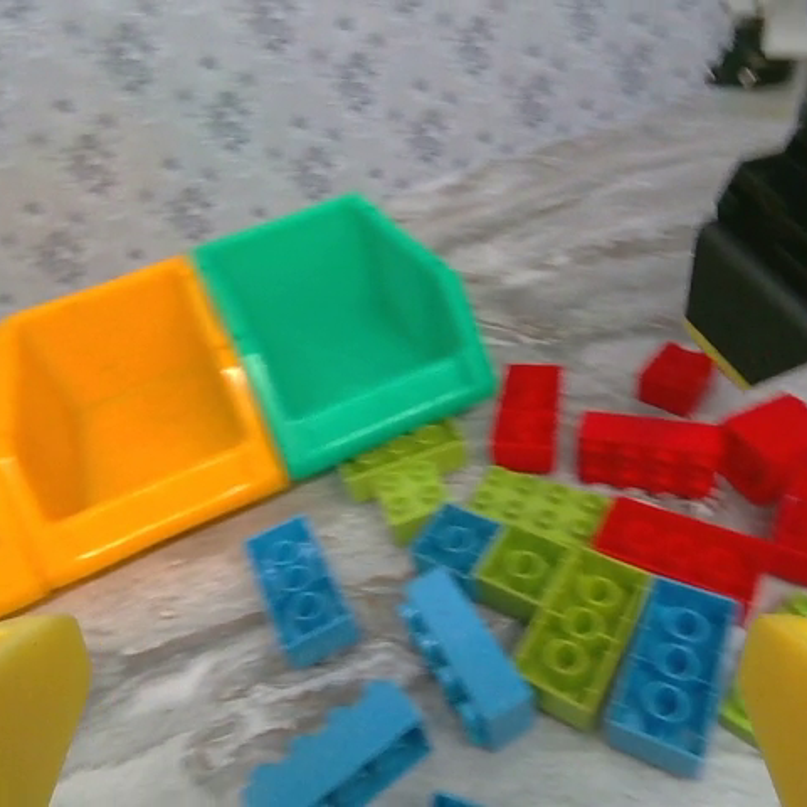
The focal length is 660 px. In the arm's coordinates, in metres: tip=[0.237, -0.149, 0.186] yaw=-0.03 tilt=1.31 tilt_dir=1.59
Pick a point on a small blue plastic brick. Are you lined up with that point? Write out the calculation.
Small blue plastic brick: pixel (315, 622)
Where the gripper would land, going straight down: below the picture
Gap right in the picture ≈ -0.067 m
Gap up in the picture ≈ 0.102 m
Picture right, in the arm's axes = (cos(yaw), sin(yaw)) = (cos(-0.03), sin(-0.03)) = (1.000, -0.030)
Picture up, in the arm's axes = (-sin(yaw), cos(yaw)) = (0.030, 1.000)
Move = gap right * picture right + gap up * picture up = -0.067 * (1.000, -0.030) + 0.102 * (0.030, 1.000) = (-0.064, 0.104) m
Goal = tip + move = (0.237, -0.149) + (-0.064, 0.104) = (0.173, -0.045) m
Length of the move = sqrt((-0.064)^2 + 0.104^2) = 0.122 m
Lined up (within 0.02 m)? 0.122 >= 0.02, so no
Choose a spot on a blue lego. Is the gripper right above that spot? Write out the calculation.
Blue lego: pixel (483, 685)
Where the gripper would land, going straight down: below the picture
Gap right in the picture ≈ 0.002 m
Gap up in the picture ≈ 0.065 m
Picture right, in the arm's axes = (cos(yaw), sin(yaw)) = (cos(-0.03), sin(-0.03)) = (1.000, -0.030)
Picture up, in the arm's axes = (-sin(yaw), cos(yaw)) = (0.030, 1.000)
Move = gap right * picture right + gap up * picture up = 0.002 * (1.000, -0.030) + 0.065 * (0.030, 1.000) = (0.004, 0.065) m
Goal = tip + move = (0.237, -0.149) + (0.004, 0.065) = (0.241, -0.084) m
Length of the move = sqrt(0.004^2 + 0.065^2) = 0.065 m
Lined up (within 0.02 m)? 0.065 >= 0.02, so no
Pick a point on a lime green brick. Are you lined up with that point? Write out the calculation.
Lime green brick: pixel (437, 444)
Where the gripper would land, going straight down: below the picture
Gap right in the picture ≈ -0.012 m
Gap up in the picture ≈ 0.200 m
Picture right, in the arm's axes = (cos(yaw), sin(yaw)) = (cos(-0.03), sin(-0.03)) = (1.000, -0.030)
Picture up, in the arm's axes = (-sin(yaw), cos(yaw)) = (0.030, 1.000)
Move = gap right * picture right + gap up * picture up = -0.012 * (1.000, -0.030) + 0.200 * (0.030, 1.000) = (-0.006, 0.200) m
Goal = tip + move = (0.237, -0.149) + (-0.006, 0.200) = (0.231, 0.051) m
Length of the move = sqrt((-0.006)^2 + 0.200^2) = 0.200 m
Lined up (within 0.02 m)? 0.200 >= 0.02, so no
